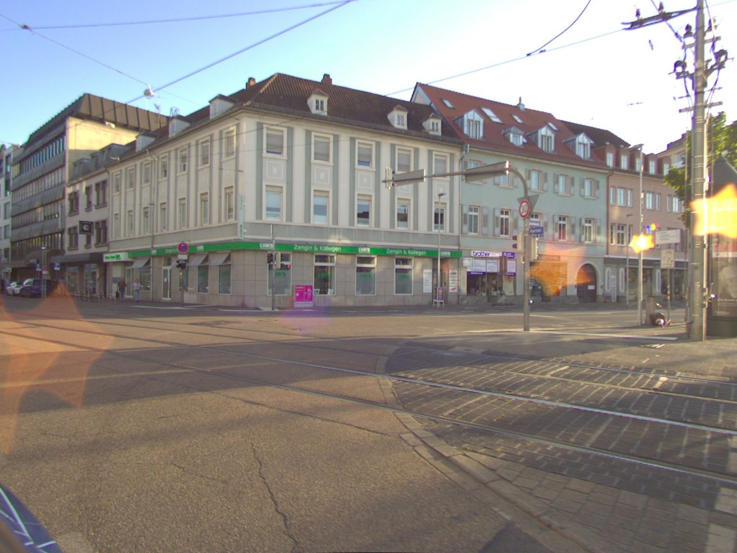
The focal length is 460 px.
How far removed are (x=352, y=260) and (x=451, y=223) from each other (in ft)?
26.6

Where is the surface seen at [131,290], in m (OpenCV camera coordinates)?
(-16.71, 0.95, 32.66)

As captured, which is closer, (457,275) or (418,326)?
(418,326)

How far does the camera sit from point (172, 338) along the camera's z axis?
11324 millimetres

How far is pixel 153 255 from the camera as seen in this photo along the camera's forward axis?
3319cm

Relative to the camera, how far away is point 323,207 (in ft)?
109

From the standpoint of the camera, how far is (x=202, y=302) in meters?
29.3

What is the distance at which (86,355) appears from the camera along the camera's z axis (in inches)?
343

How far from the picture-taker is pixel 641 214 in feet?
135

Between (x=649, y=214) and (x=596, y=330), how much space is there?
106 ft

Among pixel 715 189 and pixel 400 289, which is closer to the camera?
pixel 715 189

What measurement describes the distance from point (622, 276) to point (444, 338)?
34.1m

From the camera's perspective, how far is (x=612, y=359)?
868 cm

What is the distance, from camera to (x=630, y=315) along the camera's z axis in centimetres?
2386

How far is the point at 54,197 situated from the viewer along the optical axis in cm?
5030

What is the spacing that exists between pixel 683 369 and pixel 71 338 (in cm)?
1308

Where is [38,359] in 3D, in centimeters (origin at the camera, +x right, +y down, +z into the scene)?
(-583, 142, 820)

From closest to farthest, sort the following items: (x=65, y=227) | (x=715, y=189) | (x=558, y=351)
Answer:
(x=558, y=351) < (x=715, y=189) < (x=65, y=227)

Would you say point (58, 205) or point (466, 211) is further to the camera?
point (58, 205)

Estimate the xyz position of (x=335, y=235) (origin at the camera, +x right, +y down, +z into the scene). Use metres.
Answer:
(-2.09, -2.51, 28.80)

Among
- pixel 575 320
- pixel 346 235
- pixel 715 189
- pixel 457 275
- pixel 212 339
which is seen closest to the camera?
pixel 212 339

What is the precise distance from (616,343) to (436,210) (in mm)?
22457

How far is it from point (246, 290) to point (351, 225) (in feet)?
25.2
